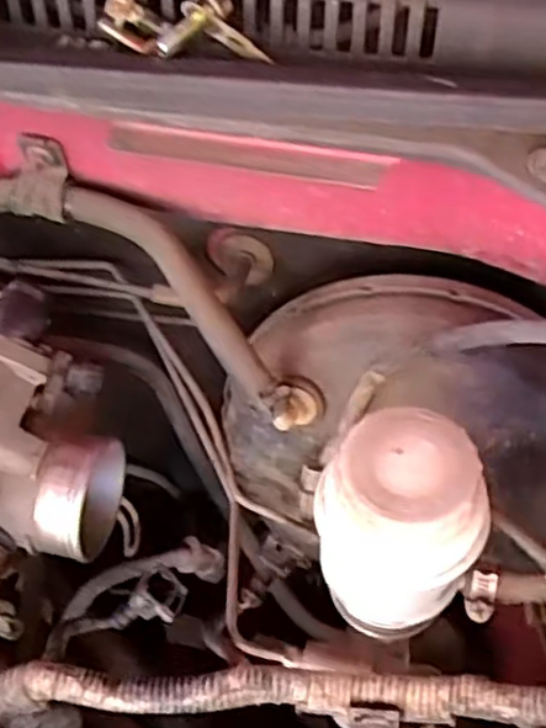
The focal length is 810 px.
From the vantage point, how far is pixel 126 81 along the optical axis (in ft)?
1.00

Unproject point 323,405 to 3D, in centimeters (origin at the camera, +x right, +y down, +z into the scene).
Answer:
(2.5, 2.1, 40.5)

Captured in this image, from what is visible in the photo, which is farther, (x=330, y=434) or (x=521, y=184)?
(x=330, y=434)

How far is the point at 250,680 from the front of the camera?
0.32 metres

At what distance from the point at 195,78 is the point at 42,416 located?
7.03 inches

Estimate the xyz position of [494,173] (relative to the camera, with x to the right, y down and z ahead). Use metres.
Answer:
(0.082, -0.071, 0.301)

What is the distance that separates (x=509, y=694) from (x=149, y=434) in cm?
33.5

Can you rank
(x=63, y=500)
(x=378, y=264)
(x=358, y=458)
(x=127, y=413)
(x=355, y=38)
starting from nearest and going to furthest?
(x=358, y=458)
(x=355, y=38)
(x=63, y=500)
(x=378, y=264)
(x=127, y=413)

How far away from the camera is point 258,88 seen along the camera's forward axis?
303 millimetres

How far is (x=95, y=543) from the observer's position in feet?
1.26

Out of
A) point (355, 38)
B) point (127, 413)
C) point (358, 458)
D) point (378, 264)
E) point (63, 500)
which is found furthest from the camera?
point (127, 413)

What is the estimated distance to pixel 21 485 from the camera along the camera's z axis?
0.37 metres

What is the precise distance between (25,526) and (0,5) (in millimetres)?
225

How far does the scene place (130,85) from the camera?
30.5cm

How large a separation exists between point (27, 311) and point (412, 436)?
19.9cm

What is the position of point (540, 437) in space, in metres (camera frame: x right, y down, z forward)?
(0.130, 0.036, 0.397)

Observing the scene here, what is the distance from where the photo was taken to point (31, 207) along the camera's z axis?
0.41 meters

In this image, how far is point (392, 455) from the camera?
0.916ft

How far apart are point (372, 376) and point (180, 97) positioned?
0.16 metres

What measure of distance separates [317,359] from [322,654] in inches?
5.41

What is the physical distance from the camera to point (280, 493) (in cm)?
45.8

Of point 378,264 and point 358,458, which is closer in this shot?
point 358,458
